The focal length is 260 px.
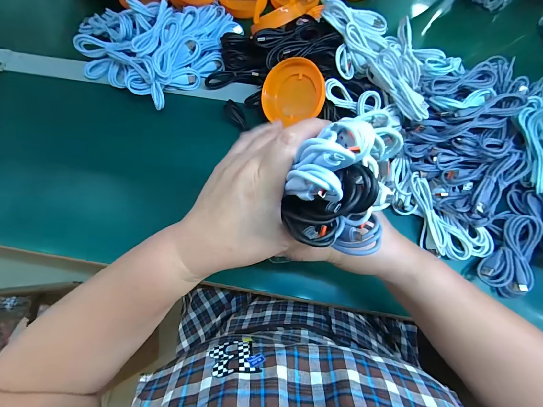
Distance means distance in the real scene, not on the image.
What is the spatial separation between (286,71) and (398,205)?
0.849 feet

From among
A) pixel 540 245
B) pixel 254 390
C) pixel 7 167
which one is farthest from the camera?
pixel 7 167

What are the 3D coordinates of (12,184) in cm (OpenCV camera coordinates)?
(-53.6, -3.9, 53.6)

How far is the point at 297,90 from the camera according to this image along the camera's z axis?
1.283ft

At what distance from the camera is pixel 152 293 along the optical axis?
0.653 ft

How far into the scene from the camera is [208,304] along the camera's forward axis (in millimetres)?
494

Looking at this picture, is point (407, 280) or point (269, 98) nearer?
point (407, 280)

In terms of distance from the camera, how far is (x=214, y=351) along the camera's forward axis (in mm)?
236

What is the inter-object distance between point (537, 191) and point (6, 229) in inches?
37.76

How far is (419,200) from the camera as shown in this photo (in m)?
0.374

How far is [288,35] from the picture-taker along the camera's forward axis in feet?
1.349

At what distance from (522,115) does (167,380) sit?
55.4 centimetres

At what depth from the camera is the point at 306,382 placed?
0.213 m

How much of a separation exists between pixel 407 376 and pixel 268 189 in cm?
20.6

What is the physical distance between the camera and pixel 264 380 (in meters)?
0.203

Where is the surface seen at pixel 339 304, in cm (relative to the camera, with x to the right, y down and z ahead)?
(10.3, 15.2, 39.1)

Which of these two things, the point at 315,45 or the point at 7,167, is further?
the point at 7,167

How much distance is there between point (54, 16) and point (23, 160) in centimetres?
34.9

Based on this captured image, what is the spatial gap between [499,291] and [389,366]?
25.1 centimetres

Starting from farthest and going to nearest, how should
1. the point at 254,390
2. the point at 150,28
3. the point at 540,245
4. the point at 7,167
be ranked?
the point at 7,167 → the point at 150,28 → the point at 540,245 → the point at 254,390

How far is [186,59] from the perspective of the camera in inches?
17.25

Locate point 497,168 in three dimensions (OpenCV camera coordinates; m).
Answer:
(0.322, -0.051, 0.370)

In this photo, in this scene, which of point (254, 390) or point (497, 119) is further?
point (497, 119)
